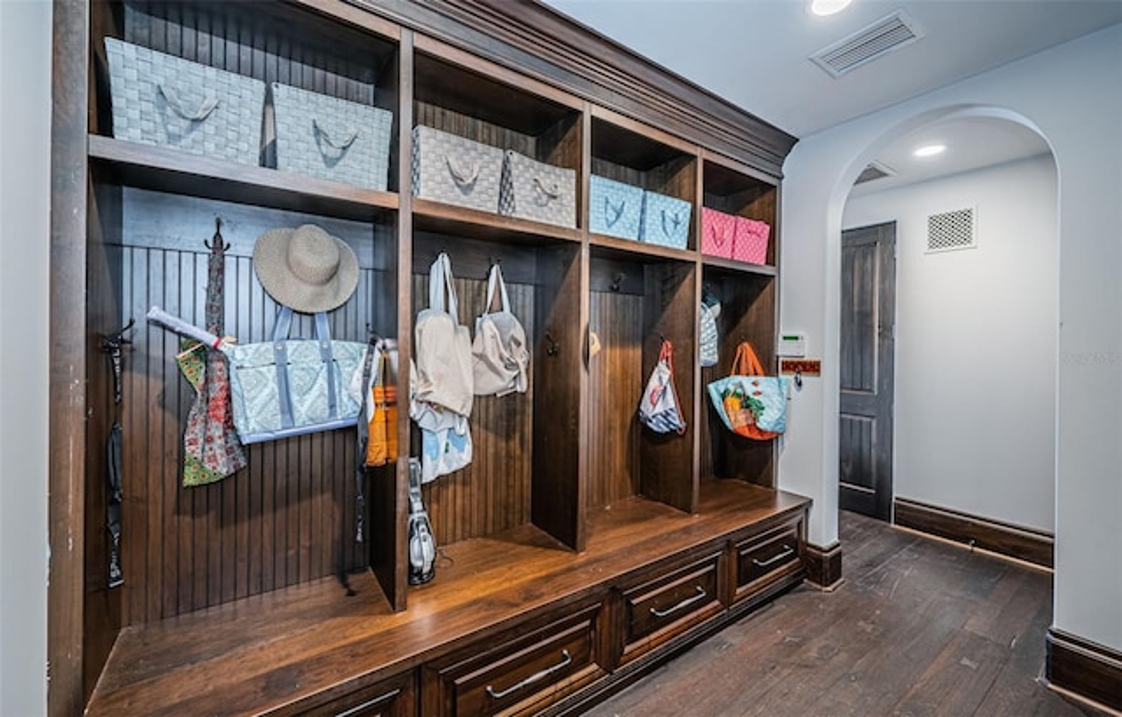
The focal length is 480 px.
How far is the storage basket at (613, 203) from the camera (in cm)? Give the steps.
Opposite edges: (616, 181), (616, 237)
Real size ≈ 26.0 cm
Apparent size = 237 - 181 = 56 px
Distance from the camera = focal length * real size / apparent size = 480 * 26.0 / 56 = 222.9 cm
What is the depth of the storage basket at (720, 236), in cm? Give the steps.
Opposite edges: (717, 210), (718, 257)
Real size ≈ 25.9 cm
Apparent size = sqrt((718 - 717)^2 + (257 - 210)^2) = 47 px
Distance from the camera = focal length * real size / apparent size = 480 * 25.9 / 47 = 264.5 cm
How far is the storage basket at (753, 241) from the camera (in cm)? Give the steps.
Opposite edges: (754, 220), (748, 263)
Real size ≈ 26.2 cm
Apparent size = sqrt((754 - 748)^2 + (263 - 220)^2) = 43 px
Distance from the camera = focal length * real size / apparent size = 480 * 26.2 / 43 = 292.5 cm
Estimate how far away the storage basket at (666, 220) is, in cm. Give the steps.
Opposite edges: (667, 195), (661, 246)
Real size ≈ 25.2 cm
Apparent size = sqrt((667 - 661)^2 + (246 - 195)^2) = 51 px
Distance from the camera = focal length * real size / apparent size = 480 * 25.2 / 51 = 237.2 cm
